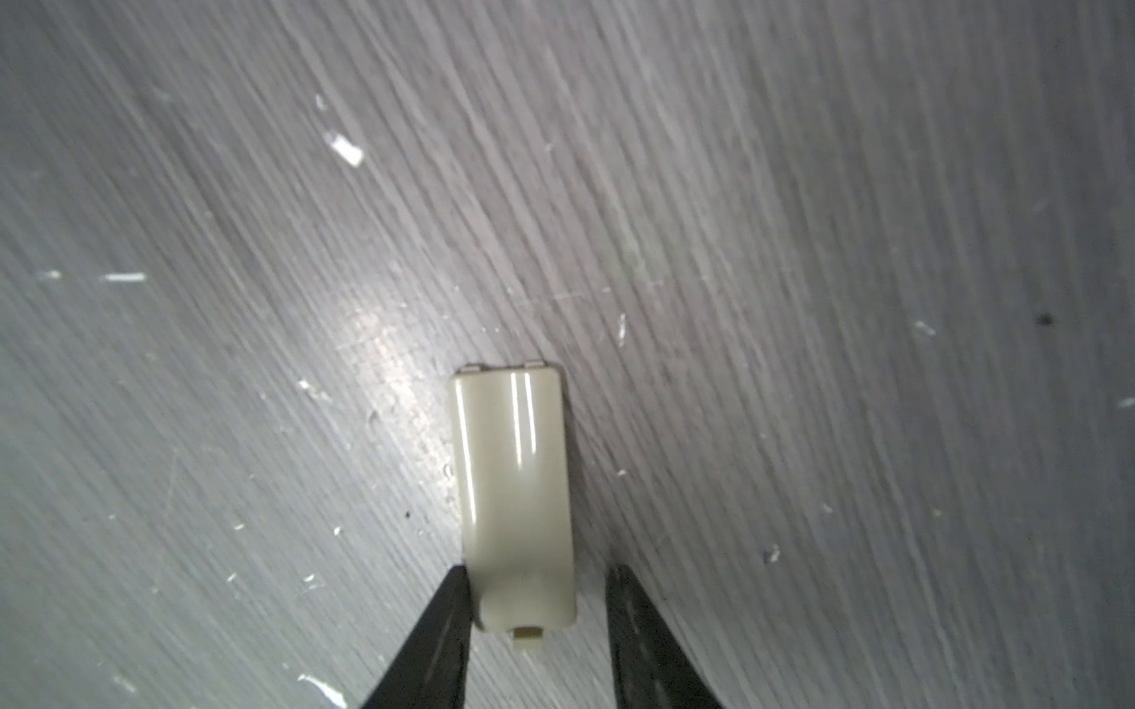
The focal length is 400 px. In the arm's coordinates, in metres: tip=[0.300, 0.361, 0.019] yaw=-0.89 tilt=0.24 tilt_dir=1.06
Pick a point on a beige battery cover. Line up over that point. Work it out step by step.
Beige battery cover: pixel (506, 405)
Where the gripper would land: (536, 585)
Error right in the picture: about -0.005 m
Error up in the picture: about 0.044 m
Picture right, in the arm's axes = (cos(yaw), sin(yaw)) = (cos(-0.89), sin(-0.89)) = (0.629, -0.777)
Picture up, in the arm's axes = (-sin(yaw), cos(yaw)) = (0.777, 0.629)
Move = error right * picture right + error up * picture up = -0.005 * (0.629, -0.777) + 0.044 * (0.777, 0.629) = (0.031, 0.032) m
Goal = tip + move = (0.300, 0.361) + (0.031, 0.032) = (0.331, 0.393) m
Length of the move = sqrt(0.031^2 + 0.032^2) = 0.045 m
Lined up to begin with (within 0.02 m)? 0.045 >= 0.02, so no
